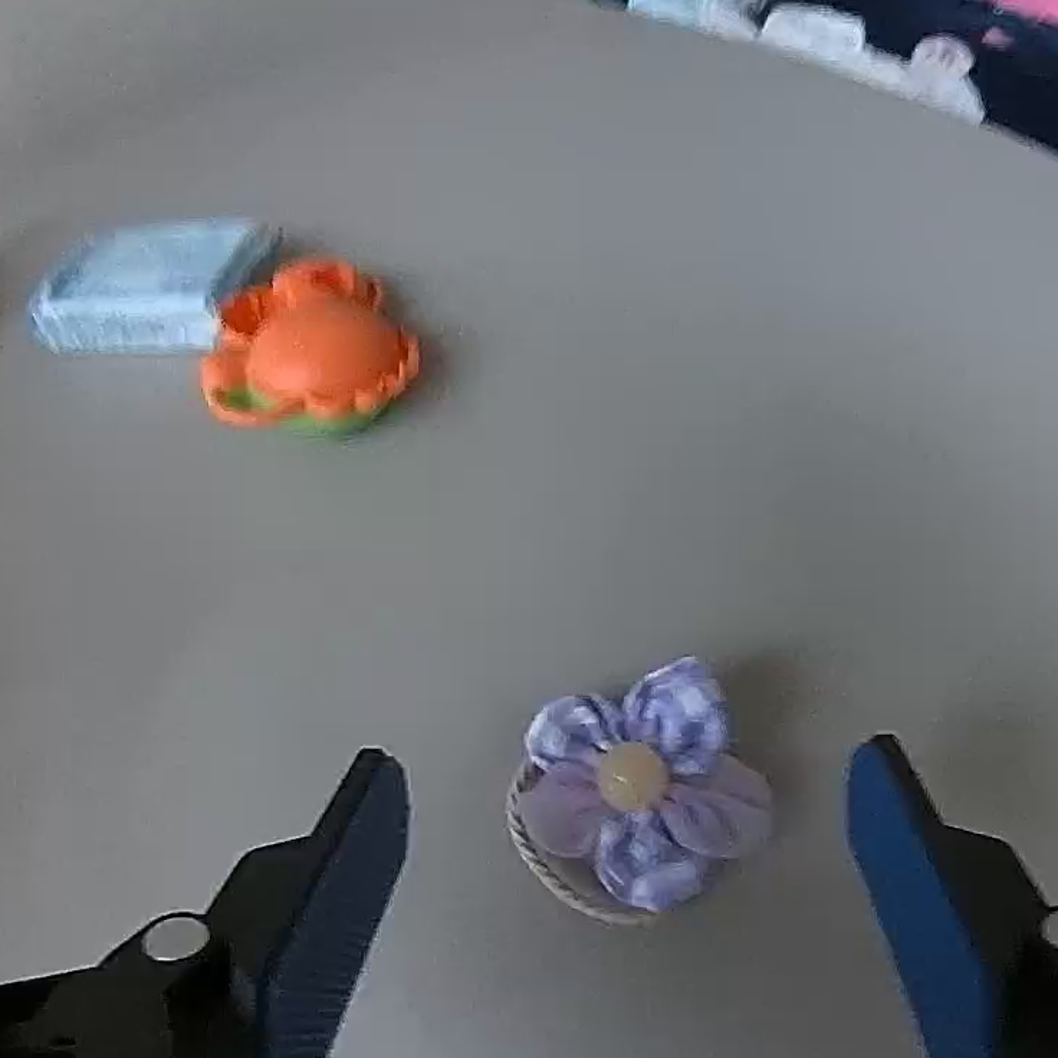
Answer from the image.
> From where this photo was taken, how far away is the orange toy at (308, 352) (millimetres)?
Roughly 188 millimetres.
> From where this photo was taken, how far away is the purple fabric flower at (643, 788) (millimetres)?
Roughly 136 millimetres.
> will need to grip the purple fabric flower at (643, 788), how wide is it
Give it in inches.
Roughly 1.4 inches.
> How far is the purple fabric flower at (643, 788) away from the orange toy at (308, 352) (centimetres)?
Roughly 12.2 centimetres.
